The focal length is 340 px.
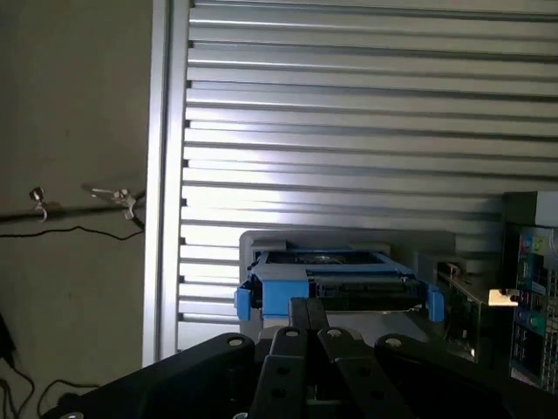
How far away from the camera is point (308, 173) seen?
13.79 inches

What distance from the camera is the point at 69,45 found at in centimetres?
124.5

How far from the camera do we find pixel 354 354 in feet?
0.31

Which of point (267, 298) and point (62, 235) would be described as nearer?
point (267, 298)

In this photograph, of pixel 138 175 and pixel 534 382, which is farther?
pixel 138 175

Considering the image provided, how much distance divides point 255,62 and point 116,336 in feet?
4.09

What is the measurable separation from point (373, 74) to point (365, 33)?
4.2 cm

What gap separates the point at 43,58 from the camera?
125.3 cm

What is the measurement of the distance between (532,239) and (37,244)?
1.50 metres

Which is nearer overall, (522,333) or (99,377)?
(522,333)

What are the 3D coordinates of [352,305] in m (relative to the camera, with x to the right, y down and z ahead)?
(0.042, 0.053, 0.196)

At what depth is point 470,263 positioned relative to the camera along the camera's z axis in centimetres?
35.0

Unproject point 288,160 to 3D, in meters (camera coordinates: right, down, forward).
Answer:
(0.010, -0.054, 0.350)

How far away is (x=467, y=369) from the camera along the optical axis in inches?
3.51

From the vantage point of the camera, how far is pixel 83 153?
1.26m

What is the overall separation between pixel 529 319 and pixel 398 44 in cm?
29.1

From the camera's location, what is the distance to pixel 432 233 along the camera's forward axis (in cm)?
34.7

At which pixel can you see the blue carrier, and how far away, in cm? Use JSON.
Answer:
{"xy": [284, 291], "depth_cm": 19.3}
